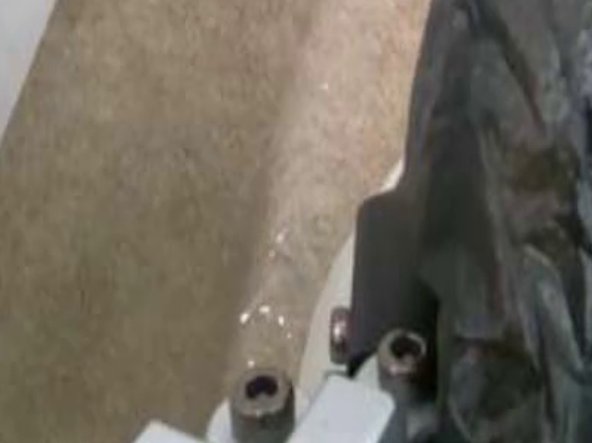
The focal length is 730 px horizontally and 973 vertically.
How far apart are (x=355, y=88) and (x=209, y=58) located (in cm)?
9.2

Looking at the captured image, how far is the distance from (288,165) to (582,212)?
1.176 feet

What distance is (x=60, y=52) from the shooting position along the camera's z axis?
0.440m

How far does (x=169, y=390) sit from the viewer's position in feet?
1.315

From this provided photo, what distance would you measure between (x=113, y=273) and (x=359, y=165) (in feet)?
0.499

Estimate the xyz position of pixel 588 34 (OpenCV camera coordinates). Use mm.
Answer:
(39, -19, 93)

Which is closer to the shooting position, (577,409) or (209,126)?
(577,409)

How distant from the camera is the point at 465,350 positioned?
0.299 ft

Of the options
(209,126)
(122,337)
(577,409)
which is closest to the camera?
(577,409)

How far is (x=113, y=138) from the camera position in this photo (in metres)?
0.432

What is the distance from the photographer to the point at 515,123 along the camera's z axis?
0.093 m

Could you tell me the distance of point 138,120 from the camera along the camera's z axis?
1.433ft

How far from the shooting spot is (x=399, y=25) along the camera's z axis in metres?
0.484

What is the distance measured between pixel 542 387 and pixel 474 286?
13mm

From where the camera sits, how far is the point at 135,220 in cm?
42.2

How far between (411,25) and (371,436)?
1.401 feet

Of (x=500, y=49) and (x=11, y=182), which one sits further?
(x=11, y=182)

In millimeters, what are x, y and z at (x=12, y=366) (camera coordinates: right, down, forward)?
(-141, 55, 392)

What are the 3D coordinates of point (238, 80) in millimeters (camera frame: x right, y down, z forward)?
(-34, -65, 454)

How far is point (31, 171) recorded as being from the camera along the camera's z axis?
41.9 cm

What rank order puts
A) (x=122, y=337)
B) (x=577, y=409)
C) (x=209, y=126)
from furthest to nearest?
(x=209, y=126) → (x=122, y=337) → (x=577, y=409)

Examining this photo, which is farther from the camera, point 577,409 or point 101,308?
point 101,308
